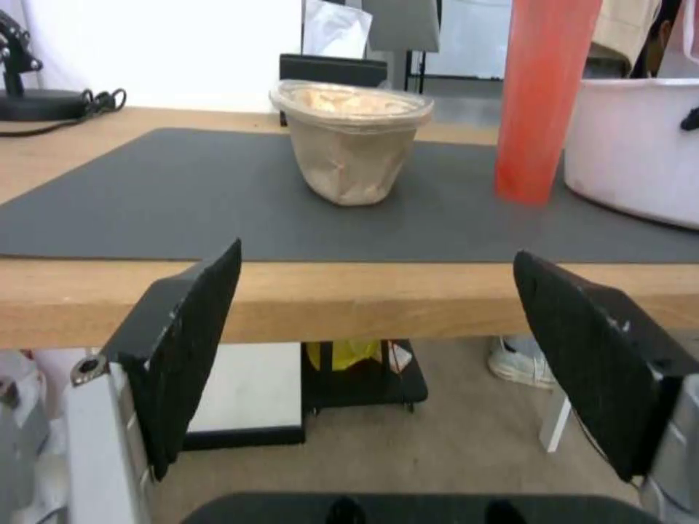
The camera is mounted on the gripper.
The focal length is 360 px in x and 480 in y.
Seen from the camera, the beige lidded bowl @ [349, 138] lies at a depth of 26 centimetres.
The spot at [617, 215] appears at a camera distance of 34 centimetres.
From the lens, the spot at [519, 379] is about 132 centimetres away.
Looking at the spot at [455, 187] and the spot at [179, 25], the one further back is the spot at [179, 25].
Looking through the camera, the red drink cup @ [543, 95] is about 31 centimetres away.
